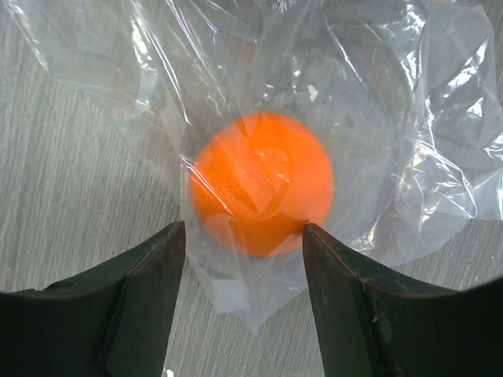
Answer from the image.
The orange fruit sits 14 cm from the camera.
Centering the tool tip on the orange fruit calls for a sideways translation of 1 cm to the right.
